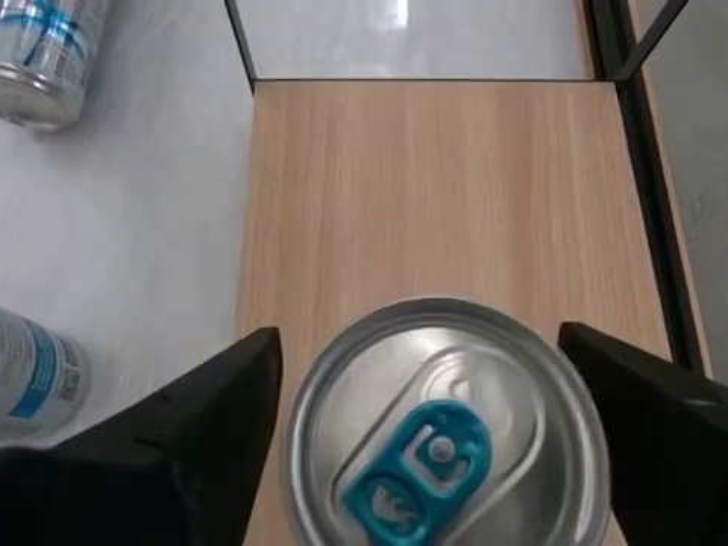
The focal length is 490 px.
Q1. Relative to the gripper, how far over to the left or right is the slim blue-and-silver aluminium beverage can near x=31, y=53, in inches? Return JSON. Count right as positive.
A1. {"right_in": -7.7}

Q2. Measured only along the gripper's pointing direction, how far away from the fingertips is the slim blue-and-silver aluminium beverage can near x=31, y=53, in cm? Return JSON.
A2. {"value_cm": 19.4}

